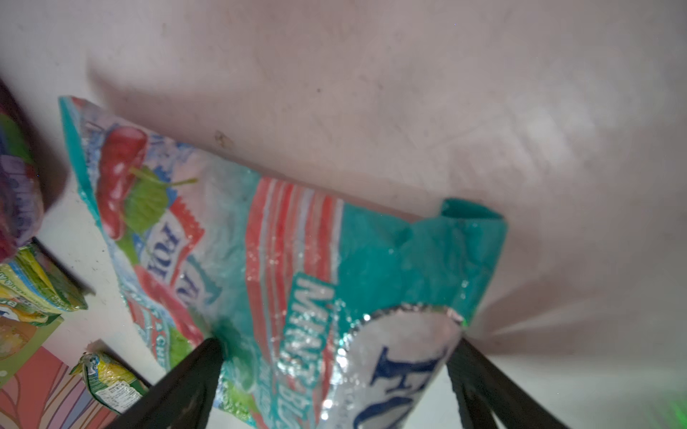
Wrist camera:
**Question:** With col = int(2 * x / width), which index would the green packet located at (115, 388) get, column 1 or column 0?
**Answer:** column 0

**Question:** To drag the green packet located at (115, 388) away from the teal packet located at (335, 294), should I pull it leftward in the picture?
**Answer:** yes

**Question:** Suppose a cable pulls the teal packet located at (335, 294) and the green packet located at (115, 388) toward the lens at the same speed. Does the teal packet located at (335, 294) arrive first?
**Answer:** yes

